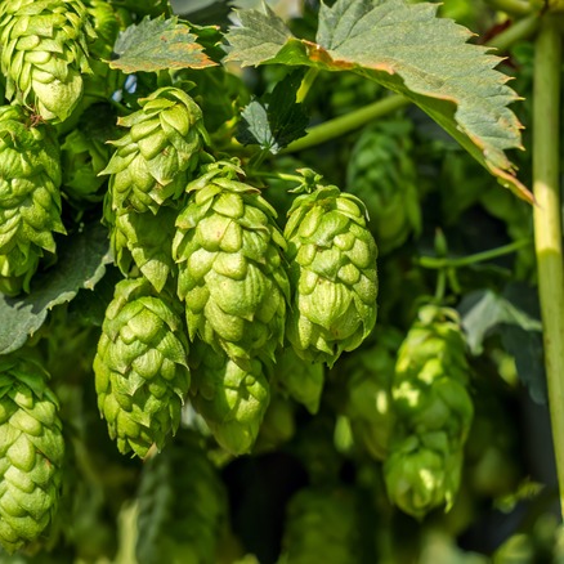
| the green stem at (x=473, y=258) breadth (millimeters) | 2 |
| approx. length of the hop cone at (x=430, y=413) (millimeters) | 48 |
| depth at the green stem at (x=473, y=258) (millimeters) | 472 |
| required jaw opening for the hop cone at (x=430, y=413) (millimeters) | 18 |
